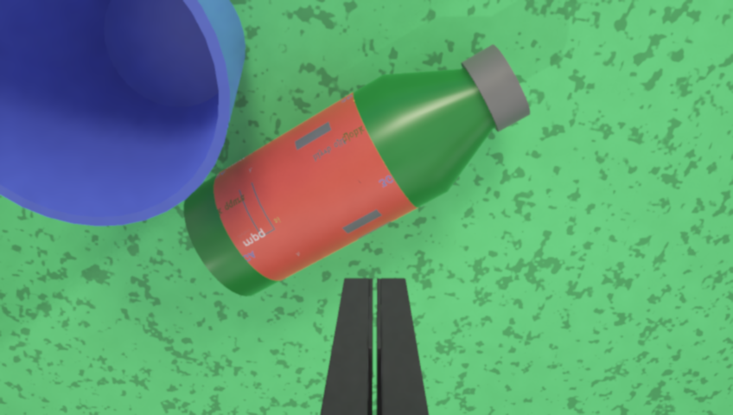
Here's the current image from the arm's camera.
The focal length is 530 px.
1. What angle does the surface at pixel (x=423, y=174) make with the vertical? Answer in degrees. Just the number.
75
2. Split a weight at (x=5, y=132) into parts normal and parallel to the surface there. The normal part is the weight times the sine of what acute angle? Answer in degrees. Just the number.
9
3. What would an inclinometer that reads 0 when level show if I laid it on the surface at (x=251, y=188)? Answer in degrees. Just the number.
46
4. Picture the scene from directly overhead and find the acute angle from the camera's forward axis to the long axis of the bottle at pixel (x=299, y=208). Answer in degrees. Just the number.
61
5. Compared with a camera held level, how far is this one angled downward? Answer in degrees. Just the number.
65
